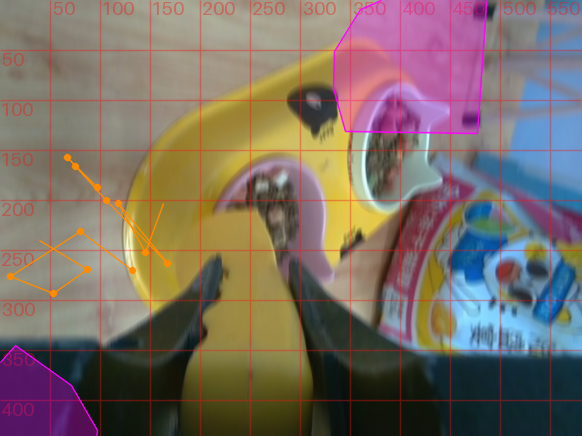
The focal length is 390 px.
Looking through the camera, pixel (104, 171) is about 10.2 inches away.
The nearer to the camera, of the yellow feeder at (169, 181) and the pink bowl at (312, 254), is the yellow feeder.
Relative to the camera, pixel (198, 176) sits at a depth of 10.7 inches.
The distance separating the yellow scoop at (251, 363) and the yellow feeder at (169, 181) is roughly 8.7 inches.
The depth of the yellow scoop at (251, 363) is 2.9 inches.
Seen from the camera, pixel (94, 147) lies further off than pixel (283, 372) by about 6.9 inches.
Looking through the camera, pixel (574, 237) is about 17.9 inches away.
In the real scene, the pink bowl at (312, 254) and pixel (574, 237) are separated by 12.1 inches, point to point.
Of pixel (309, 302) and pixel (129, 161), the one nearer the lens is pixel (309, 302).
